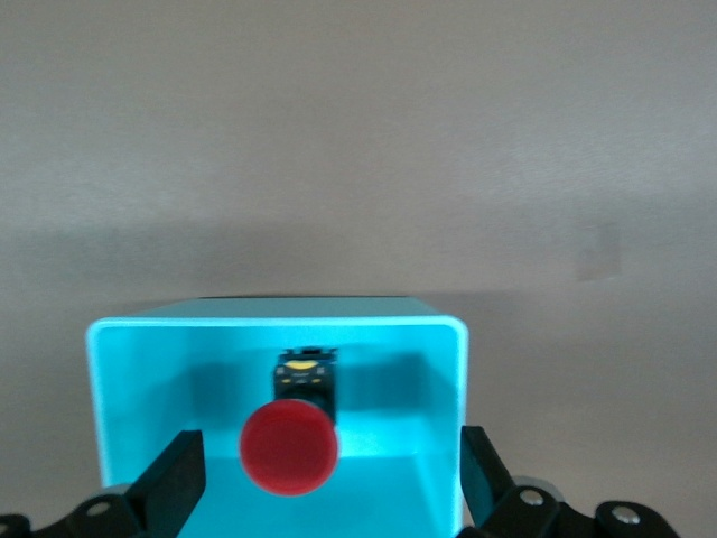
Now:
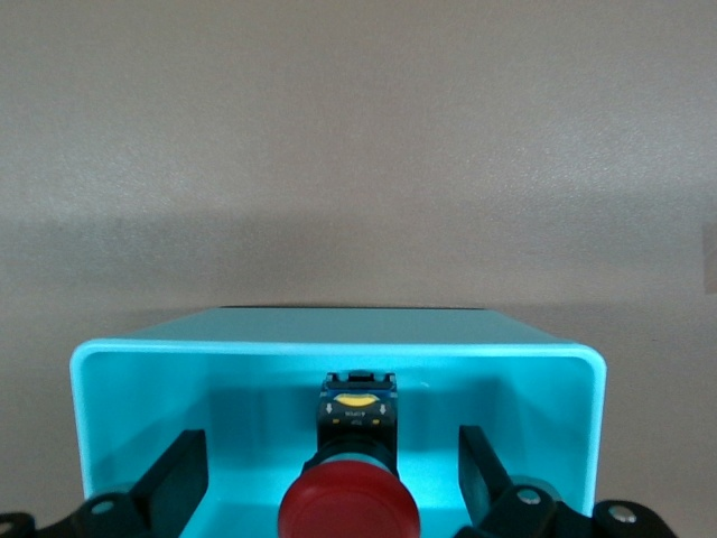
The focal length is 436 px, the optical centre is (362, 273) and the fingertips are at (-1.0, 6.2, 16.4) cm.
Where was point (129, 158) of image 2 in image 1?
[122, 180]
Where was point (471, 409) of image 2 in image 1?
[396, 378]
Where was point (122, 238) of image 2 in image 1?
[118, 244]
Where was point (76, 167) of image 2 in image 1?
[79, 187]
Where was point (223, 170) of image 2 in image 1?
[199, 189]
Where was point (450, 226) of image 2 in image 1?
[379, 232]
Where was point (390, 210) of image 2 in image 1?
[332, 219]
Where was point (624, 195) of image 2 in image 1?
[513, 206]
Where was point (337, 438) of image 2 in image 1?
[285, 392]
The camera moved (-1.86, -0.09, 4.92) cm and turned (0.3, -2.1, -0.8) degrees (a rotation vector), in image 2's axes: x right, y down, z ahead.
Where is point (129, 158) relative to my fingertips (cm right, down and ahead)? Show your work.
Same point in image 1: (122, 180)
Lens distortion: small
Corrected for the turn = (122, 180) rotated by (-0.3, 2.1, 0.8) degrees = (144, 181)
Parallax in y = 181 - 158 = 23 px
Pixels from centre = 181 - 273 = -92 px
Depth = (focal length · move down - pixels from centre · move ahead) / parallax = (436 · (-0.09) - (-92) · 4.92) / 23 = (-39.24 - (-452.64)) / 23 = 413.4 / 23 = 18.0 cm
Right of the camera = (x - centre x) · depth / focal length = (129 - 362) · 18.0 / 436 = -9.6 cm
Down from the camera = (y - centre y) · depth / focal length = (158 - 273) · 18.0 / 436 = -4.7 cm
From the fingertips = (right, down, depth) - fingertips = (-9.6, -4.7, 18.0) - (-1.0, 6.2, 16.4) = (-8.6, -10.9, 1.6) cm
Would the fingertips close on that exact spot? no
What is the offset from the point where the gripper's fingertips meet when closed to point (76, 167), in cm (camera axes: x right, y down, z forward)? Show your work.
Same point in image 1: (79, 187)
Lens distortion: small
Corrected for the turn = (79, 187) rotated by (-0.3, 2.1, 0.8) degrees = (103, 188)
Parallax in x = 103 - 76 = 27 px
Pixels from centre = 103 - 362 = -259 px
Depth = (focal length · move right - pixels from centre · move ahead) / parallax = (436 · (-1.86) - (-259) · 4.92) / 27 = (-810.96 - (-1274.28)) / 27 = 463.32 / 27 = 17.2 cm
Right of the camera ≈ -11.4 cm
Down from the camera ≈ -4.2 cm
From the fingertips = (right, down, depth) - fingertips = (-11.4, -4.2, 17.2) - (-1.0, 6.2, 16.4) = (-10.4, -10.4, 0.8) cm
Would the fingertips close on that exact spot? no
